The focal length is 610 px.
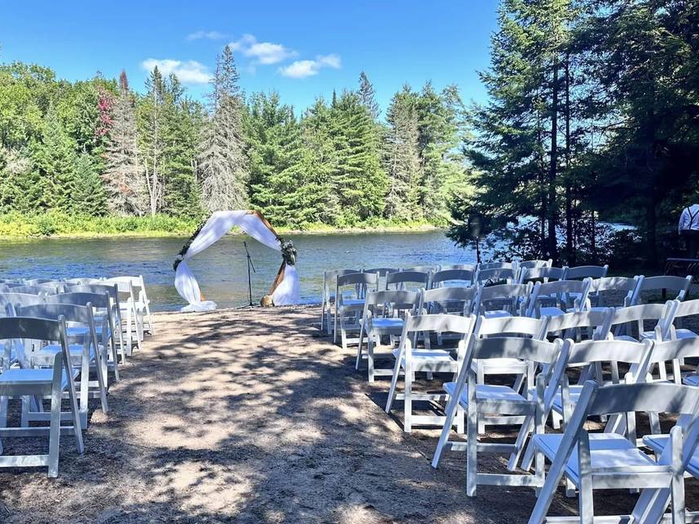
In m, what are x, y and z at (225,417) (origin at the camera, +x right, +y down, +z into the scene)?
(-0.84, 1.06, 4.20)

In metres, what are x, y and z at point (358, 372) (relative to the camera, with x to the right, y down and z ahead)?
(0.08, 1.00, 5.51)

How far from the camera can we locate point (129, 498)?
9.80 feet

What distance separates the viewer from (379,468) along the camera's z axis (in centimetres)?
335

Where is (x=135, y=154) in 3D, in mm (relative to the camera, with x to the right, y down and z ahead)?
(-17706, -8932, 51387)

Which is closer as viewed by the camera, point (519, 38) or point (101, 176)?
point (519, 38)

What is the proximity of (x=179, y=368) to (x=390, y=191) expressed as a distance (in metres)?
46.9

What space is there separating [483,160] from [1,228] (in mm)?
36170

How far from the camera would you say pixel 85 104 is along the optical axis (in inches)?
2085

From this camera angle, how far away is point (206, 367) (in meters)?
5.70

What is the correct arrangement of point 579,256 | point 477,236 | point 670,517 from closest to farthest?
point 670,517 < point 477,236 < point 579,256

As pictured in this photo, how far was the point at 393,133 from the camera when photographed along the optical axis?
2128 inches

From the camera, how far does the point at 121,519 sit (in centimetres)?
276

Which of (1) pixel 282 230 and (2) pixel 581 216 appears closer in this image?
(2) pixel 581 216

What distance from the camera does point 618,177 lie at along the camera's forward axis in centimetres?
1444

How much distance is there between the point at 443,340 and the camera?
23.6 feet

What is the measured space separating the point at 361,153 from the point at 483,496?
161 feet

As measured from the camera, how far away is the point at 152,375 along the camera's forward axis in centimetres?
546

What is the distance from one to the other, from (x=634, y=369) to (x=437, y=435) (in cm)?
144

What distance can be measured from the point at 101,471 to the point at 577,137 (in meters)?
16.8

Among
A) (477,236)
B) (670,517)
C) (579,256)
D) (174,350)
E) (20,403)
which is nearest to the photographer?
(670,517)

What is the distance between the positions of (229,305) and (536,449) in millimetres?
13426
